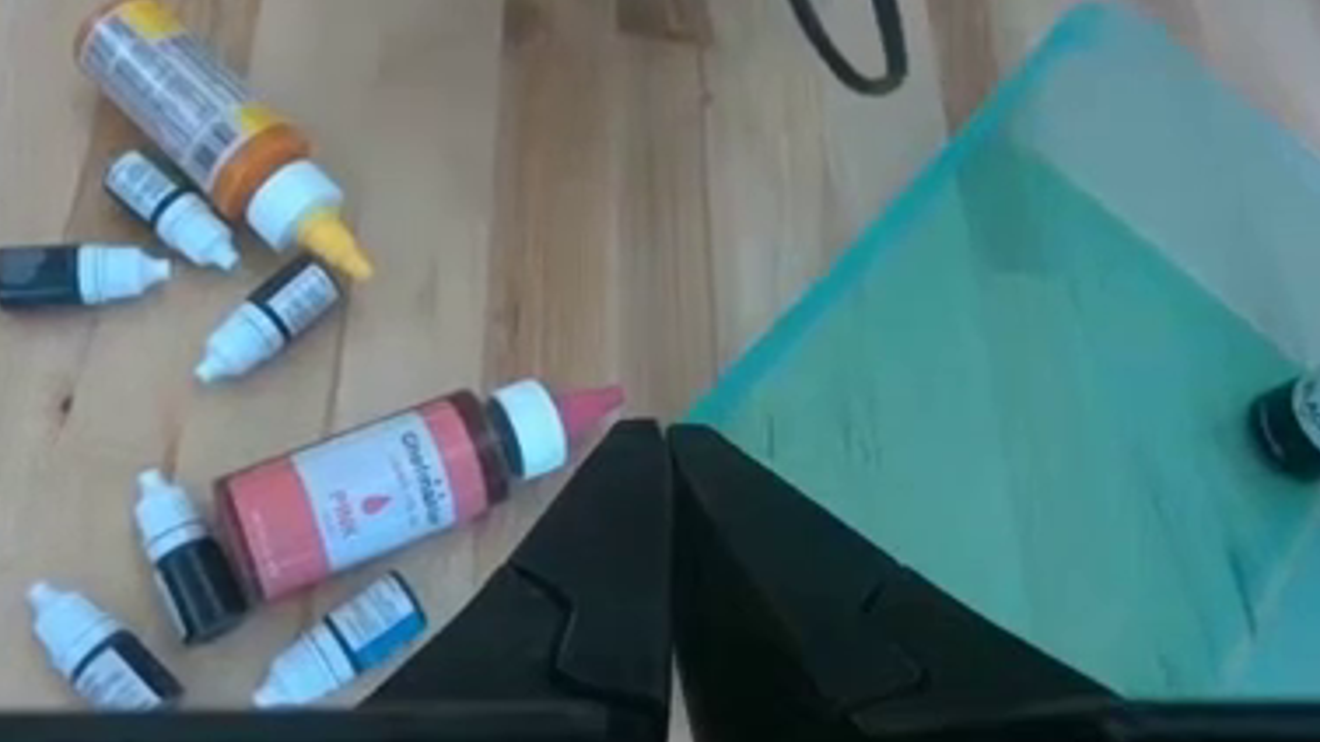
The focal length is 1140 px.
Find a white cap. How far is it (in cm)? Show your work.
Pixel: (530, 407)
Opposite edges: (517, 381), (549, 470)
Apparent span = √((549 − 517)² + (470 − 381)²) = 95 px
Real span ≈ 2.7 cm
Depth = focal length × real span ÷ apparent span = 1140 × 2.7 ÷ 95 = 32.4 cm
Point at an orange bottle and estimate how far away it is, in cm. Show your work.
Pixel: (155, 68)
Opposite edges: (103, 13), (365, 276)
Apparent span = √((365 − 103)² + (276 − 13)²) = 371 px
Real span ≈ 11.7 cm
Depth = focal length × real span ÷ apparent span = 1140 × 11.7 ÷ 371 = 36.0 cm
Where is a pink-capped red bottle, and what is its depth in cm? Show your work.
Pixel: (390, 484)
Opposite edges: (228, 545), (621, 397)
Apparent span = √((621 − 228)² + (545 − 397)²) = 420 px
Real span ≈ 12.2 cm
Depth = focal length × real span ÷ apparent span = 1140 × 12.2 ÷ 420 = 33.1 cm
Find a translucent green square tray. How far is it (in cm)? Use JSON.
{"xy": [1129, 257], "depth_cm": 42.9}
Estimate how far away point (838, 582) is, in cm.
7.2
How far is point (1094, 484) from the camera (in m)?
0.383
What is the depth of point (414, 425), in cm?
31.5
